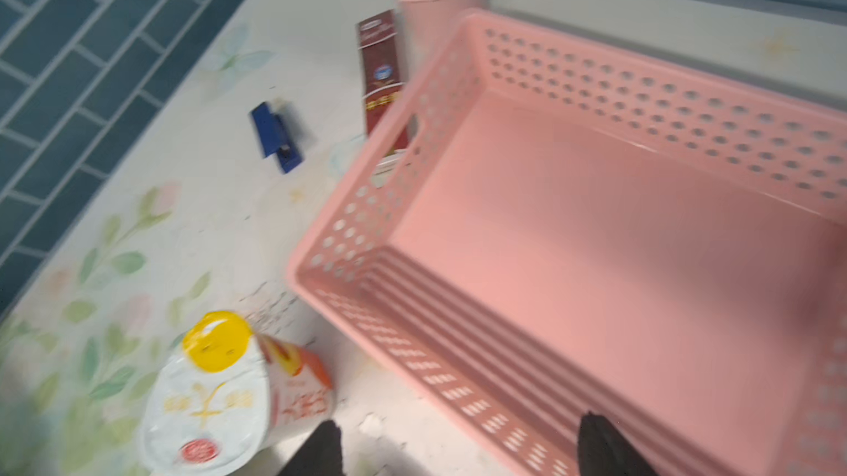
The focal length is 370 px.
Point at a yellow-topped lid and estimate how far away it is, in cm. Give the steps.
Pixel: (216, 340)
Edges: (195, 364), (241, 317)
Apparent size = sqrt((241 - 195)^2 + (364 - 317)^2) = 66 px
Actual size: about 4.1 cm
Depth = focal length * actual size / apparent size = 370 * 4.1 / 66 = 23.0 cm
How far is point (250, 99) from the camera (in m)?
0.479
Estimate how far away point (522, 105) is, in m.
0.369
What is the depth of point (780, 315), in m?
0.253
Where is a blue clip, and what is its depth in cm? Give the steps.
Pixel: (272, 131)
Edges: (256, 106), (290, 170)
Apparent size = sqrt((290 - 256)^2 + (170 - 106)^2) = 72 px
Actual size: about 8.3 cm
Depth = focal length * actual size / apparent size = 370 * 8.3 / 72 = 42.7 cm
